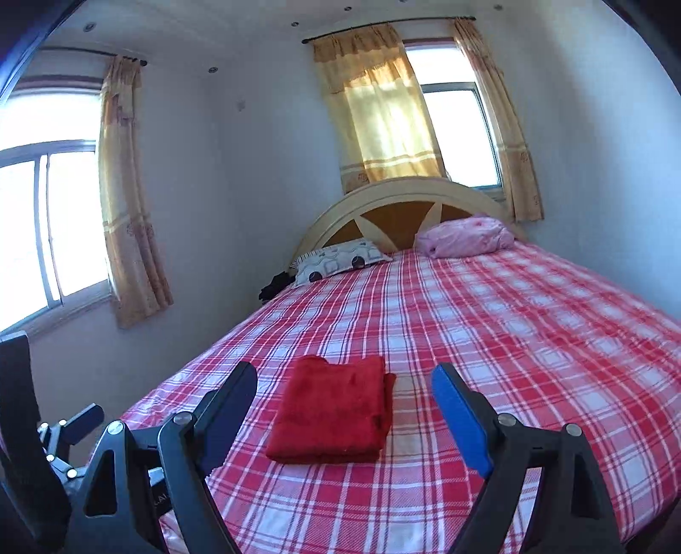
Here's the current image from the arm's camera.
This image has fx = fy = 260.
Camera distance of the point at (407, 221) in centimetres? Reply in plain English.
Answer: It's roughly 187 centimeters from the lens.
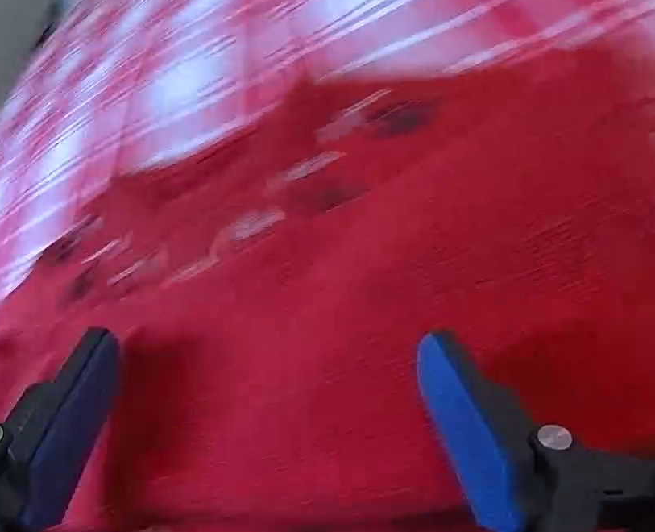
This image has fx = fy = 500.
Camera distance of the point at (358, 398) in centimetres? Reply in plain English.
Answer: It's roughly 14 centimeters from the lens.
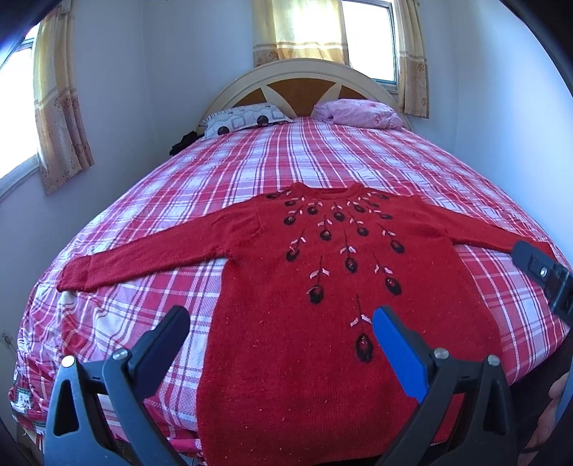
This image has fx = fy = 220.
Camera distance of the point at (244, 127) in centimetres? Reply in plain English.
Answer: It's roughly 130 centimeters from the lens.
